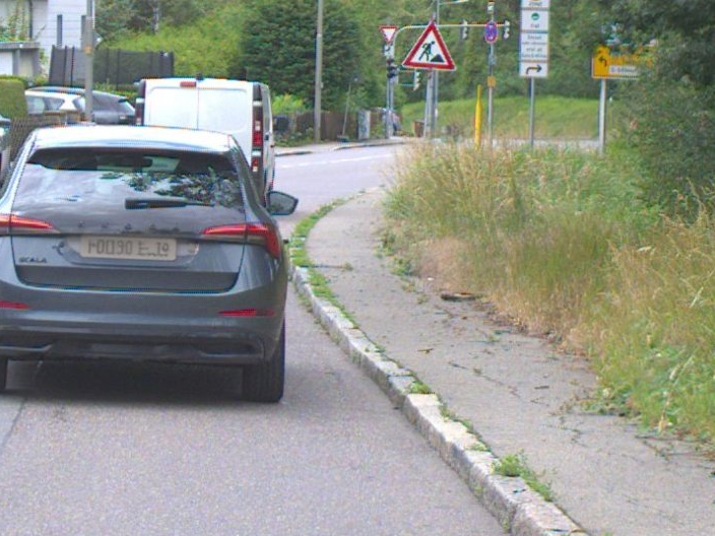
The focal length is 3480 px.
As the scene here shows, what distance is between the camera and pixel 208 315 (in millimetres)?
17504

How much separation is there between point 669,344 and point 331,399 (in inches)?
94.2

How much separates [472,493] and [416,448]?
1.93 meters

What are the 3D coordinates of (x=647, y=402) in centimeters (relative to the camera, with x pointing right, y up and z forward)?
(145, -67, 1759)

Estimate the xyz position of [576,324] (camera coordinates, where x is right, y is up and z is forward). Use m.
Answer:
(1.49, -0.38, 23.94)

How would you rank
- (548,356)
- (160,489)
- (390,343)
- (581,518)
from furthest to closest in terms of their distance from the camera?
(390,343), (548,356), (160,489), (581,518)

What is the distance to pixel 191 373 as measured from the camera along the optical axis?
1830 cm

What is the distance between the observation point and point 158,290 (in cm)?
1750

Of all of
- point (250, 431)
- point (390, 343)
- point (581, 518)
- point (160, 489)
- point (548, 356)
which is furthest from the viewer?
point (390, 343)

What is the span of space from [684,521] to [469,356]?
8741 mm

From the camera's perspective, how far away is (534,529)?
13.2 metres

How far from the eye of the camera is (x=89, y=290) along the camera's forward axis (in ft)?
57.5

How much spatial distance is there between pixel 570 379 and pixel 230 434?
387cm

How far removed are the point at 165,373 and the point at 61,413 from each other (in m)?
0.57

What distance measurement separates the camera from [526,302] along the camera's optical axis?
87.3 feet

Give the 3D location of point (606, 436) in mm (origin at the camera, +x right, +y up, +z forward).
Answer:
(1161, -778, 16334)

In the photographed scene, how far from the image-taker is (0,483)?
46.8ft

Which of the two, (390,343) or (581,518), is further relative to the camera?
(390,343)

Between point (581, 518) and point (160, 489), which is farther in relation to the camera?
point (160, 489)

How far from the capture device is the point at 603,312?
23267 mm

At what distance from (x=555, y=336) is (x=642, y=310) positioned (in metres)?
2.03

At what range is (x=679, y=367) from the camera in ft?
59.0
